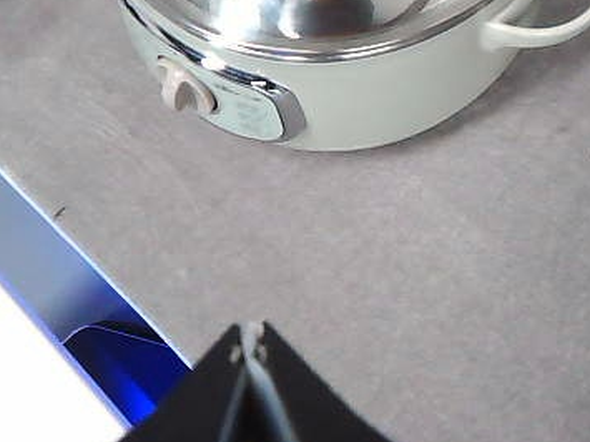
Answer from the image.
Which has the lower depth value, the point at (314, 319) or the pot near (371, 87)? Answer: pot near (371, 87)
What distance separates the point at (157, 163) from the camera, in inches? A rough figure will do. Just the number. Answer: 19
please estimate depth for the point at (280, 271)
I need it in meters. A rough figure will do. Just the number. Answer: 0.45
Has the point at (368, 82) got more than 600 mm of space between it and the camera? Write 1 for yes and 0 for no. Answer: 0
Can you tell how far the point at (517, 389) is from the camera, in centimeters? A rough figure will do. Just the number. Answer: 42
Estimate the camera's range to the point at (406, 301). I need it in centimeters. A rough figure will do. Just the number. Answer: 44
